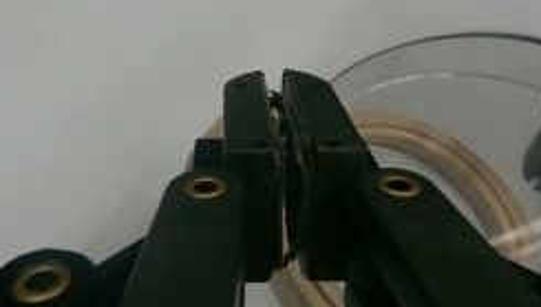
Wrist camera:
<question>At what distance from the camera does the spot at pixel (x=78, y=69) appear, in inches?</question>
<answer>around 10.1 inches</answer>
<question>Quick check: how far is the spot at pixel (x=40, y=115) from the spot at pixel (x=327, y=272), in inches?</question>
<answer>around 7.8 inches</answer>
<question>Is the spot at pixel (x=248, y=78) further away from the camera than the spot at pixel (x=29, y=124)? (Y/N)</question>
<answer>N</answer>
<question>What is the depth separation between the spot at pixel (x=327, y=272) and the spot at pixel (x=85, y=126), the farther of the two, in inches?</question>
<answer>around 5.9 inches</answer>
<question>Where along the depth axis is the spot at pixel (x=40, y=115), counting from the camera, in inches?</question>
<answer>around 9.2 inches</answer>
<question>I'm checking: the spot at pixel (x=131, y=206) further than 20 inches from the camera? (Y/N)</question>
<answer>N</answer>
